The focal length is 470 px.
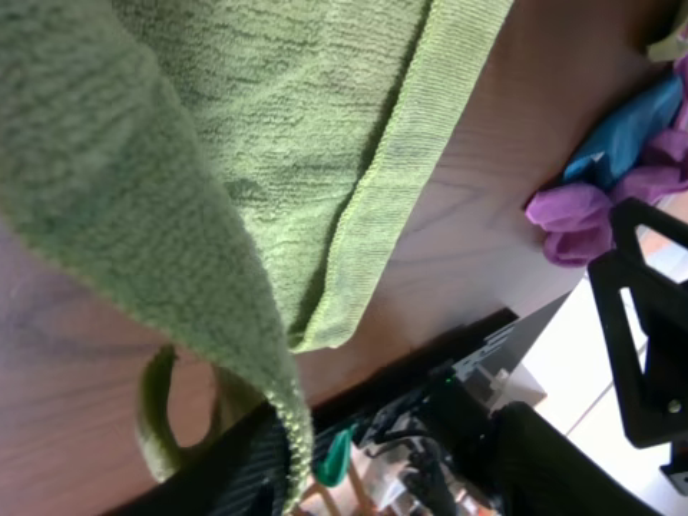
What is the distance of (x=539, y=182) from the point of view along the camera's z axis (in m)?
0.424

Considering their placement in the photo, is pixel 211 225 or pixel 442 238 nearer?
pixel 211 225

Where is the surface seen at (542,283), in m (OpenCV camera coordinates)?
(0.311, 0.039, 0.701)

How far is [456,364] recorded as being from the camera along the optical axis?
0.502 meters

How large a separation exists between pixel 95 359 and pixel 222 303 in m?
0.133

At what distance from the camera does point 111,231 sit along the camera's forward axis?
0.095 meters

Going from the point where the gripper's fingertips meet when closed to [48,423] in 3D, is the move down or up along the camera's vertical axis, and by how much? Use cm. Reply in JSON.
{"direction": "down", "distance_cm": 3.6}

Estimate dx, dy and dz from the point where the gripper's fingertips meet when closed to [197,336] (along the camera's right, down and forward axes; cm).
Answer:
(-3.7, -1.8, 0.1)

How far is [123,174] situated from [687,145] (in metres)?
0.538

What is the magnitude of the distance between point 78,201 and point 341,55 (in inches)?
4.83

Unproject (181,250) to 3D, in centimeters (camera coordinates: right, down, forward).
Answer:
(-3.3, -0.2, 9.9)

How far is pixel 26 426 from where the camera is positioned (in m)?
0.200

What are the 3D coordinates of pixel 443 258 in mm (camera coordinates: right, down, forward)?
(84, 1, 384)

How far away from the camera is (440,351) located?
20.45 inches

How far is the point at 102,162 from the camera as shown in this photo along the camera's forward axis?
9.4 cm

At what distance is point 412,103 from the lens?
213 millimetres

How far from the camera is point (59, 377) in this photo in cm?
19.5

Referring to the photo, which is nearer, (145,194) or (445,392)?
(145,194)

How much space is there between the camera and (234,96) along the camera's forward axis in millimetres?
165

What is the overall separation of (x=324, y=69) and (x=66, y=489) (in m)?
0.238

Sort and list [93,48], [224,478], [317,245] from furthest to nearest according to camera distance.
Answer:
[317,245]
[93,48]
[224,478]

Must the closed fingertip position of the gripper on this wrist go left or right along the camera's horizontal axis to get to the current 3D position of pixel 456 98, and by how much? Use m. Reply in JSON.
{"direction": "right", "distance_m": 0.047}

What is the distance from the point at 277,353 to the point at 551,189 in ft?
1.324

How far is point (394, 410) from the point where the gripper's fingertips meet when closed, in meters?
0.370

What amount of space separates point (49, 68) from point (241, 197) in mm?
105

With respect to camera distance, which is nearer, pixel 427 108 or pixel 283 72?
pixel 283 72

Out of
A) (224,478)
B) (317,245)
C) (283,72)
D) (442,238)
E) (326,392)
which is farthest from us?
(326,392)
